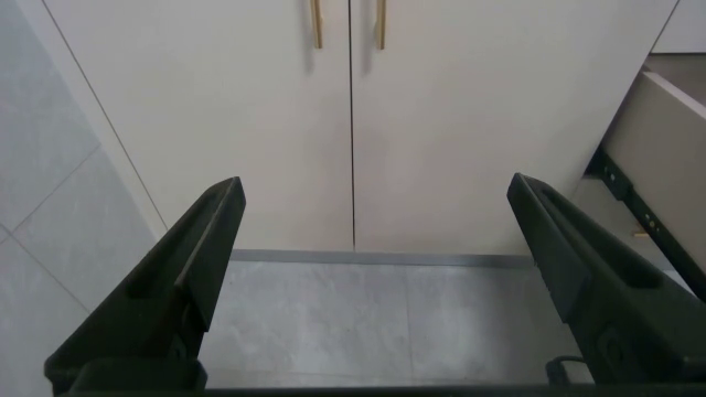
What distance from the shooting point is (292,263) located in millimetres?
836

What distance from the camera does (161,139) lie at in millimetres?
547

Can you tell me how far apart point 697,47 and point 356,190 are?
1.559ft

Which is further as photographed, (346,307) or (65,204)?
(346,307)

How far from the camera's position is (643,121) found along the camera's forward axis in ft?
1.49

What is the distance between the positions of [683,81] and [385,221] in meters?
0.47

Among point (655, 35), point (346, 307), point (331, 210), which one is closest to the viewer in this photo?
point (655, 35)

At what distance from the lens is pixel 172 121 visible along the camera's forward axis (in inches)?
20.68

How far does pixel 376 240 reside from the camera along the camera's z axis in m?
0.70

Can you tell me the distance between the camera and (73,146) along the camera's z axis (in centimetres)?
50.8

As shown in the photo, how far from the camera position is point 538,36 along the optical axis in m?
0.42

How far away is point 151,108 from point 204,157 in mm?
101

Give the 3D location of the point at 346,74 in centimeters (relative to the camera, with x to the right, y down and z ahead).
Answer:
(-0.7, -17.1, 46.7)

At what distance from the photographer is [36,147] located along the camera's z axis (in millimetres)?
453

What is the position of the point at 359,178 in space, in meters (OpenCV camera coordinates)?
(0.011, -0.044, 0.591)

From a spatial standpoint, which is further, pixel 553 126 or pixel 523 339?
pixel 523 339

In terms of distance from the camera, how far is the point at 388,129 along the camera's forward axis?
1.718 ft

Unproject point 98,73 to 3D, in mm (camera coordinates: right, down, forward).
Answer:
(-343, -179, 477)

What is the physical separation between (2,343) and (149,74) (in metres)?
0.37

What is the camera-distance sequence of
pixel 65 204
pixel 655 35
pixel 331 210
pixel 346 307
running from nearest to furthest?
pixel 655 35 → pixel 65 204 → pixel 331 210 → pixel 346 307

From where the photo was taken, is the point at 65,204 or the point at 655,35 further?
the point at 65,204

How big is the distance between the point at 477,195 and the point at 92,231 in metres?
0.62

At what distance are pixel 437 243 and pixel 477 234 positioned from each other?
7.6cm
